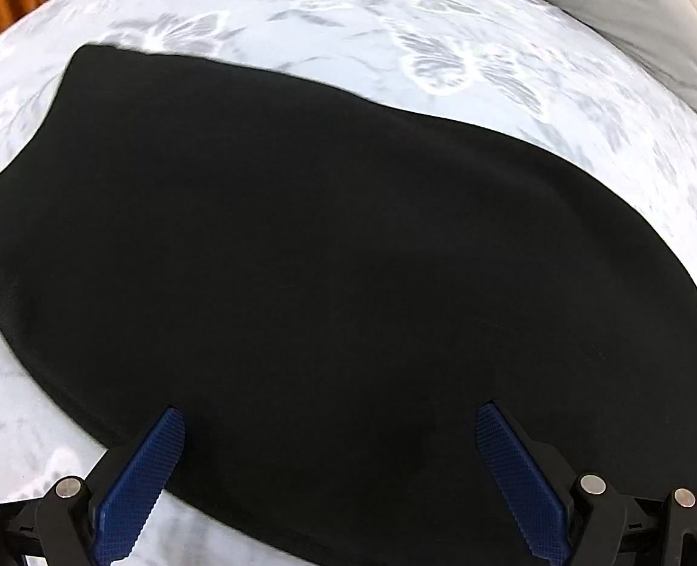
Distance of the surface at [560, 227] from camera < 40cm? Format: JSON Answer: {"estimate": true}
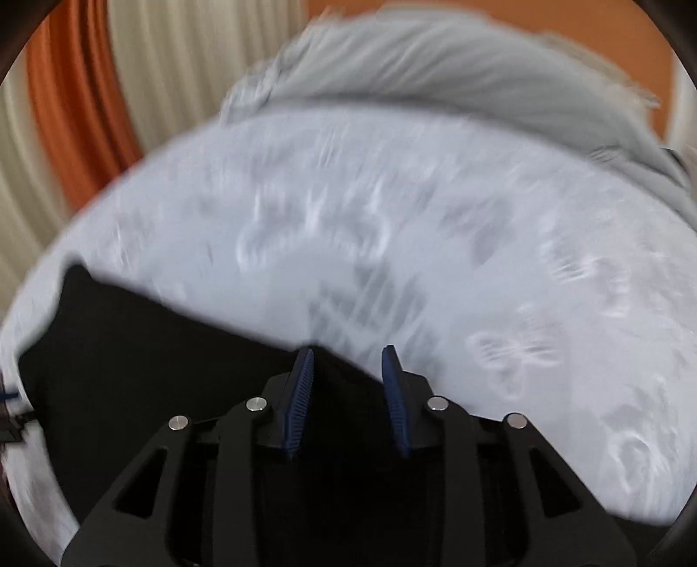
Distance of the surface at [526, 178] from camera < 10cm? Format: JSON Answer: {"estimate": false}
